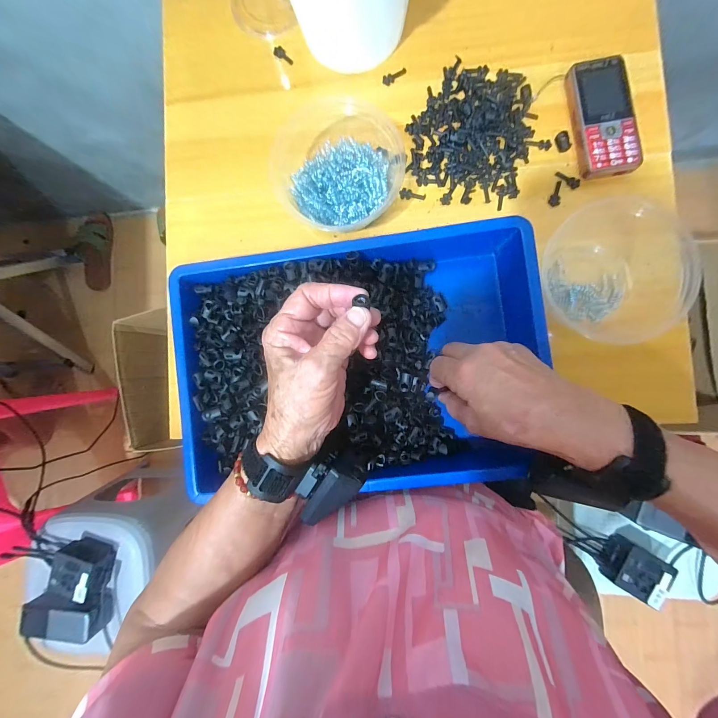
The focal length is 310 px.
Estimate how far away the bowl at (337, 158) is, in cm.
34.4
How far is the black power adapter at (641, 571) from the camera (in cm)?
51.8
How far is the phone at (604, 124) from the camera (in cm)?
34.2
